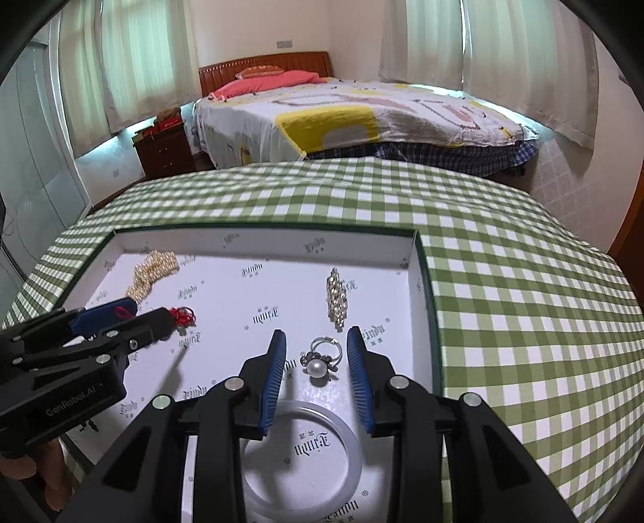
Question: What's the distance to pixel (168,203) from the camera position (inches)? Just the number.
Answer: 12.5

Question: Which is the closer of the two, pixel (159,103) or pixel (118,344)?
Answer: pixel (118,344)

Question: What's the 3D distance pixel (276,371) to pixel (168,203) (inches)? Just the number.
Answer: 13.5

Question: I'd like the distance from the camera to pixel (287,292). (in inches) Just the number.
Answer: 7.1

